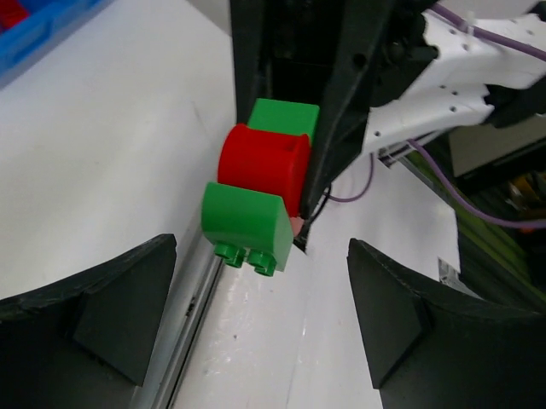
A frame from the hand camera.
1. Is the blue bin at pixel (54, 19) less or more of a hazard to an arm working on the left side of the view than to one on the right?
More.
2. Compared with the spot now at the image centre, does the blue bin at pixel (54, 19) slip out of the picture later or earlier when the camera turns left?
Later.
